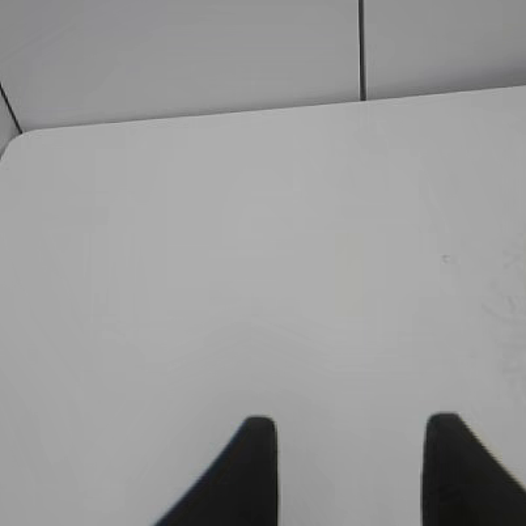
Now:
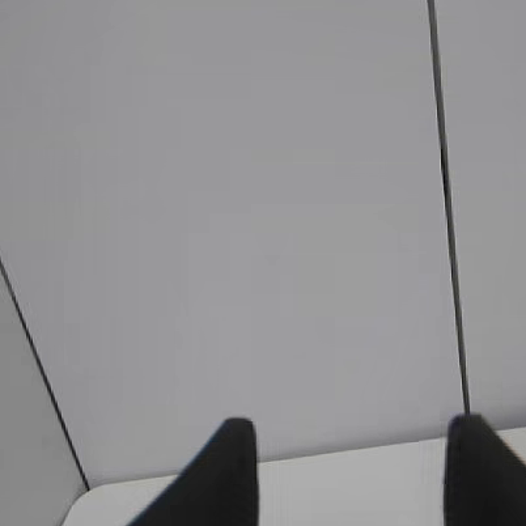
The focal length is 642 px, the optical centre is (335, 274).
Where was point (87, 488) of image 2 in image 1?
[19, 131]
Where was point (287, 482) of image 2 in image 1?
[205, 132]
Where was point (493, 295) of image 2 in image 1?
out of view
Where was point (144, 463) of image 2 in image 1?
[72, 113]
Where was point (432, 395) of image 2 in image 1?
[337, 62]
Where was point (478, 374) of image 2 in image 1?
[378, 44]
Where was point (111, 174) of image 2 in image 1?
out of view
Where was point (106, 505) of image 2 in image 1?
[40, 145]
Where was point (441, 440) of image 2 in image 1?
[342, 106]
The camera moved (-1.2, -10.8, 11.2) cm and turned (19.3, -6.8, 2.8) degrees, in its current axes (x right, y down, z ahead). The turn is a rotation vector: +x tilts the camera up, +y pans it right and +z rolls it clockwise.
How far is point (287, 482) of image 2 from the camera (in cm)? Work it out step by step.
Match in image 1: (205, 132)
Lens distortion: small
Without the rotation = (205, 132) rotated by (-19.3, 6.8, -2.8) degrees = (284, 356)
Disparity in y = 356 − 482 = -126 px
Pixels from centre = 356 − 274 = 82 px
Depth = (focal length × move down − pixels from centre × move ahead) / disparity = (642 × (-10.8) − 82 × 11.2) / (-126) = (-6933.6 − 918.4) / (-126) = -7852 / (-126) = 62.3 cm
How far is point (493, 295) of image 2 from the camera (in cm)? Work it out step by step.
Match in image 1: out of view, so can't triangulate
Depth by eye ≈ 59.5 cm
